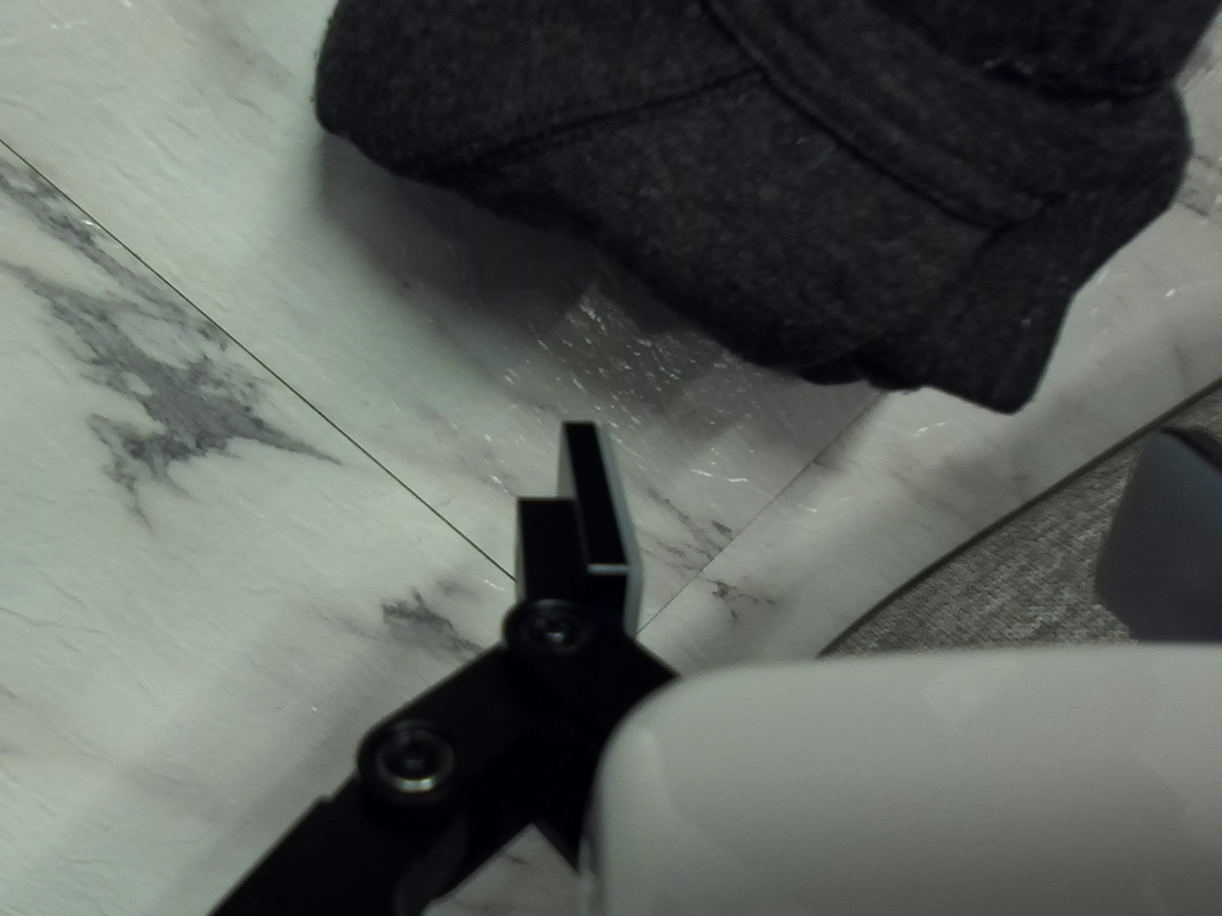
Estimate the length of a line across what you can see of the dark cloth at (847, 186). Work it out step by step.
Actual size: about 15.6 cm
Edge pixels: (442, 186), (1177, 186)
Size in the image = 1177 - 442 = 735 px
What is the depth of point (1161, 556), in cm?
13.8
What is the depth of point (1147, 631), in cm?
13.9
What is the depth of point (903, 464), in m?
0.295
